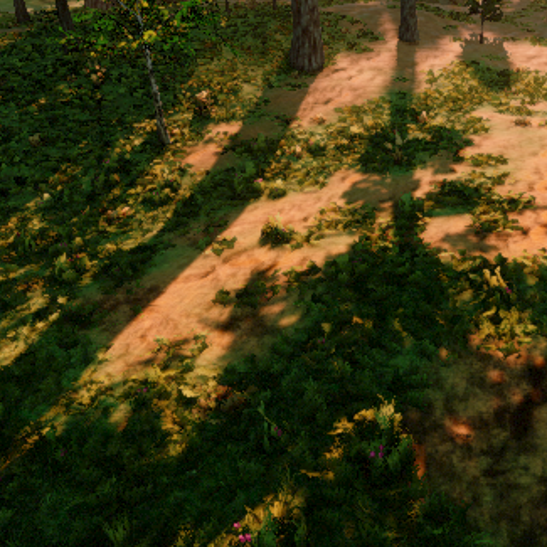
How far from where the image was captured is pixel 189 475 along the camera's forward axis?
20.2 ft

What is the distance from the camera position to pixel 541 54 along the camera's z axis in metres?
20.3

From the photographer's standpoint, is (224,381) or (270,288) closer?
(224,381)

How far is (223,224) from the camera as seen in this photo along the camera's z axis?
11237mm

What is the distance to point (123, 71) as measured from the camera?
1759 cm

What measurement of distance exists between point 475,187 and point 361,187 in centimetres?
256

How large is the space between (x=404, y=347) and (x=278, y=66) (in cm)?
1396

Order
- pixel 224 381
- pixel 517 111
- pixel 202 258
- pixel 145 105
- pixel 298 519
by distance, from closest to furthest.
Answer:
pixel 298 519
pixel 224 381
pixel 202 258
pixel 517 111
pixel 145 105

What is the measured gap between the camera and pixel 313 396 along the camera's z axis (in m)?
6.68

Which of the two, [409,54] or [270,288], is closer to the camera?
[270,288]

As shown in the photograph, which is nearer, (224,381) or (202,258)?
(224,381)

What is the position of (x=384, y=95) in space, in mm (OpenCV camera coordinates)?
(3589, -5774, 16438)

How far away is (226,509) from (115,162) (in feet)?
33.0

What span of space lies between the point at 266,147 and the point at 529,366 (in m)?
9.42

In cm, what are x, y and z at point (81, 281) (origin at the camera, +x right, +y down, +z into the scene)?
(-315, 4, 1009)

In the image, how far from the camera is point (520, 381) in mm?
6147

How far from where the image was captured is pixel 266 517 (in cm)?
506

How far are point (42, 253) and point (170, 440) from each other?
622 centimetres

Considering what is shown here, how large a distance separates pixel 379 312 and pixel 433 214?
3.24 m

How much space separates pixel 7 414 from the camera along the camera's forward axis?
24.3 feet

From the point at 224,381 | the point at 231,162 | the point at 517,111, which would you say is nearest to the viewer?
the point at 224,381

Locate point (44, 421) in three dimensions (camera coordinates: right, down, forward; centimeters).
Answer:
(-256, 163, 725)

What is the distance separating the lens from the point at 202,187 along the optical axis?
1285 cm
